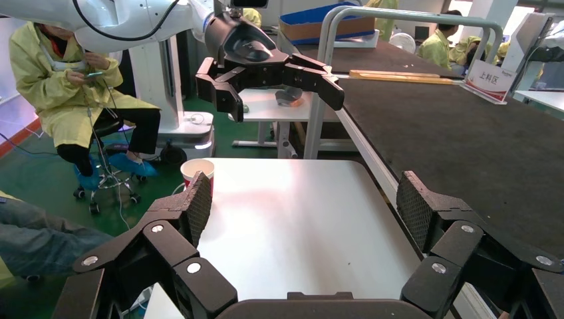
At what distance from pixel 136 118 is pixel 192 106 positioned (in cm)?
161.6

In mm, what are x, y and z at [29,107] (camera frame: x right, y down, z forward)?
(-2278, -495, 2572)

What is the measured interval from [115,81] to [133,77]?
0.472 metres

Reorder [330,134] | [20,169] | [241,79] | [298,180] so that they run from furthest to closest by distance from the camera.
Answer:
[20,169]
[330,134]
[298,180]
[241,79]

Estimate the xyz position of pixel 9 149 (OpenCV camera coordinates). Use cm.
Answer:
(-227.8, -11.1, 238.7)

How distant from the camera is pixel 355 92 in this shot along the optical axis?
3.190 feet

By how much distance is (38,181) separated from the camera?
2.070 metres

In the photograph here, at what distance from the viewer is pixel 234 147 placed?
2.597m

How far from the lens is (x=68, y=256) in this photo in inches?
49.73

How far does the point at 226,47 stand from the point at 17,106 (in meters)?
3.072

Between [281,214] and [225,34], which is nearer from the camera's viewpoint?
[225,34]

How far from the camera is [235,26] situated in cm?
35.7

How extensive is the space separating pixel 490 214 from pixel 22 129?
3.334 meters

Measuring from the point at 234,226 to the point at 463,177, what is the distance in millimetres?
525

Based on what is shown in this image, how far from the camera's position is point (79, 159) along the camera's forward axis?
1.531 meters

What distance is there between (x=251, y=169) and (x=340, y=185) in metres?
0.293

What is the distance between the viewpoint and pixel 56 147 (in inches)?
57.25

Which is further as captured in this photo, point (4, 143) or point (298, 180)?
point (4, 143)

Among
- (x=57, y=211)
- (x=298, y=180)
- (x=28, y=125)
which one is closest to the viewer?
(x=298, y=180)

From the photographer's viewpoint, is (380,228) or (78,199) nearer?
(380,228)

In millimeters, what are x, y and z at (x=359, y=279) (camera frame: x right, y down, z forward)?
(162, 252, 623)

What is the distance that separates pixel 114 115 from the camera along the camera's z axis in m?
1.699

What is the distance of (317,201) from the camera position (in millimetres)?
840
